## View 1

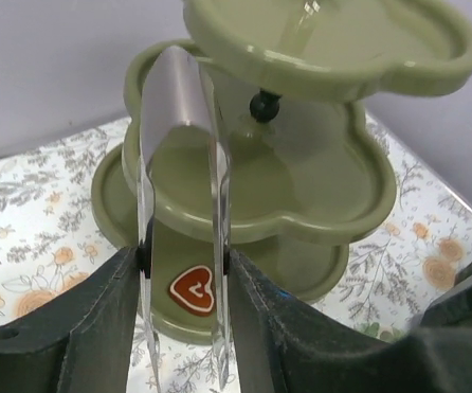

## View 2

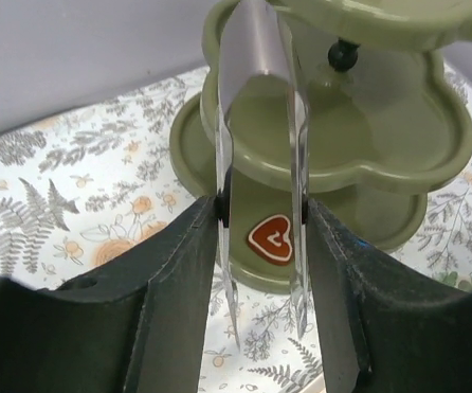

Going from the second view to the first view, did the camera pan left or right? right
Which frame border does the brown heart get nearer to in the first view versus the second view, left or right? left
